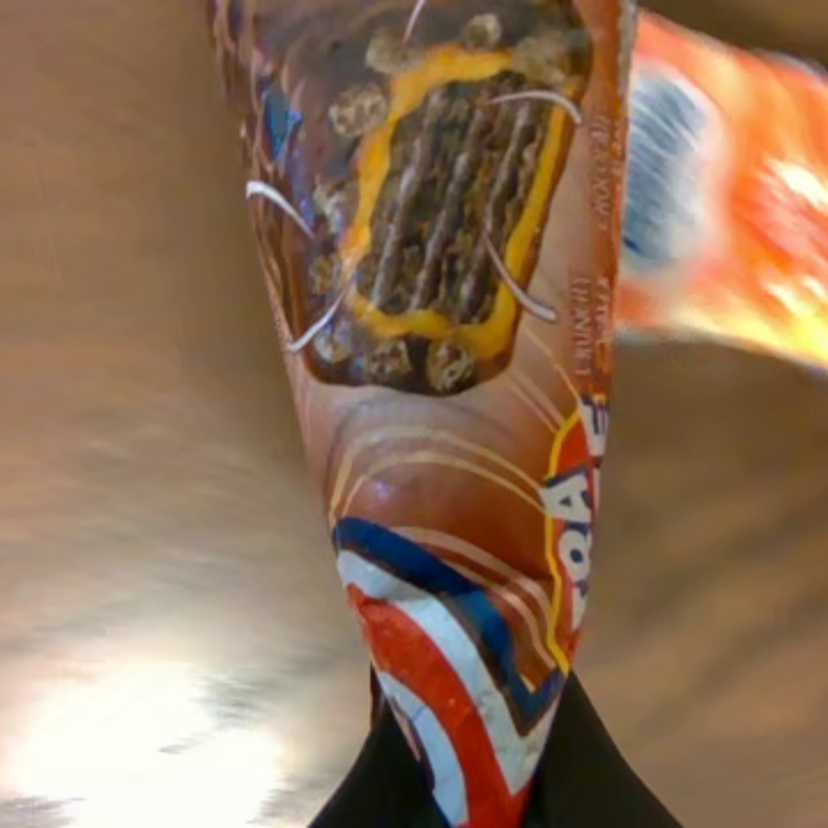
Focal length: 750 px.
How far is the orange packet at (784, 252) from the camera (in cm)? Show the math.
Real size ≈ 5.0 cm
Edges: (764, 354), (821, 74)
Apparent size = √((821 − 764)² + (354 − 74)²) = 286 px
Distance = focal length × real size / apparent size = 750 × 5.0 / 286 = 13.1 cm
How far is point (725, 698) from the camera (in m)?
0.17
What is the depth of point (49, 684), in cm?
14.2
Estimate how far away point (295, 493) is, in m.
0.15
